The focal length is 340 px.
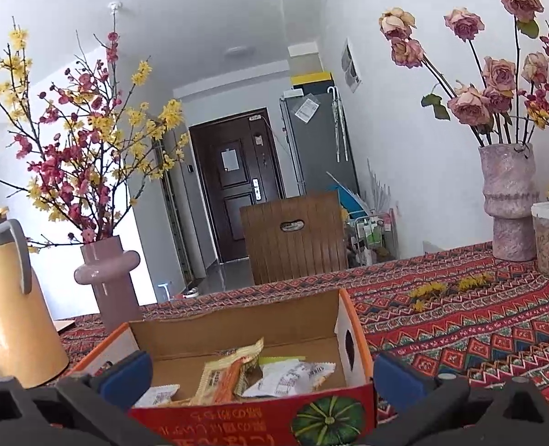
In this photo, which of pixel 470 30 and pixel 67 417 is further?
pixel 470 30

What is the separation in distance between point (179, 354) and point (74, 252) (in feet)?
9.300

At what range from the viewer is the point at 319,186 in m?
3.202

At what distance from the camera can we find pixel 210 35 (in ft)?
10.282

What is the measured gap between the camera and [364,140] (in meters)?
2.513

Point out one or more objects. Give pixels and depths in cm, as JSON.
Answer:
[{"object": "open orange-and-red cardboard box", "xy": [244, 416], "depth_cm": 22.6}, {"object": "red patterned woven cloth", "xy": [491, 337], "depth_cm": 33.9}]

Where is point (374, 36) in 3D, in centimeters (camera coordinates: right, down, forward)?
(53.2, -101.6, 157.3)

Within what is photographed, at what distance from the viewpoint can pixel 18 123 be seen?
0.467 meters

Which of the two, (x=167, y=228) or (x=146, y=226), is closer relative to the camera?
(x=146, y=226)

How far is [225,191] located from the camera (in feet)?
16.342

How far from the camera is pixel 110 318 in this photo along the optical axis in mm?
620

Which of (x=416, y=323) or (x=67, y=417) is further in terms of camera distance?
(x=416, y=323)

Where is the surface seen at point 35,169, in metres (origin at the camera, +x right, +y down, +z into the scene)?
(-0.378, -0.101, 0.443)

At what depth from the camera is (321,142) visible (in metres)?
3.142

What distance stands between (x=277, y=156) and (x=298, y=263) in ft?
12.342

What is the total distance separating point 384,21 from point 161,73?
4028mm

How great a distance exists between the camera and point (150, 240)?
3086 mm

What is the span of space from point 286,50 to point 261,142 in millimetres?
1515
